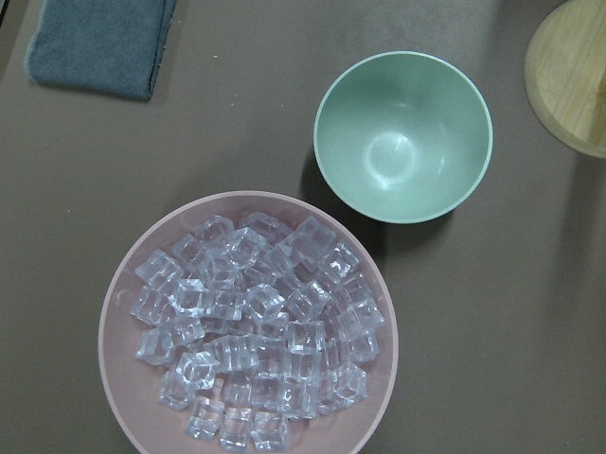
> Based on this photo, what's the distance between the surface at (355,113) and the surface at (453,382)? No need to be exact. Say it as you would aloud.
Two hundred forty-one millimetres
> Guess how far the surface at (588,392) is from the lens. No need to be exact. Say it as you would aloud.
Three hundred fifty-eight millimetres
> Which object has the greater depth, the surface at (245,414) or the surface at (26,431)?
The surface at (26,431)
> What is the depth value of the surface at (507,400)? No need to be exact. Say it as you would aloud.
Three hundred sixty-one millimetres
> Along the viewing direction, how far away is the surface at (355,113)? No need to be exact. Say it as you would aloud.
Three hundred seventy-two millimetres
> Need depth of the surface at (453,382) from the camera. No need to be exact. Say it as you would aloud.
Three hundred sixty-six millimetres
